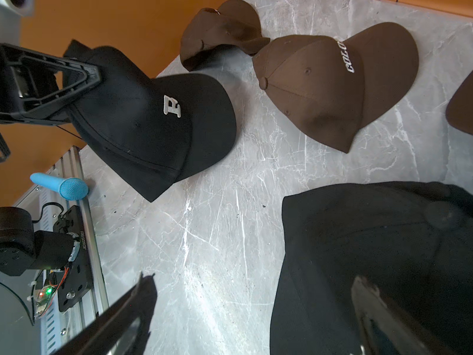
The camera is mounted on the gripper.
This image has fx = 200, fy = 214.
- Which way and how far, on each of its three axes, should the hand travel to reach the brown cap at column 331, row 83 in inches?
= right: 3.8 / up: 2.8 / forward: 8.4
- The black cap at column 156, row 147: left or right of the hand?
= left
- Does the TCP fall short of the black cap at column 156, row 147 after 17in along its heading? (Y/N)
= N
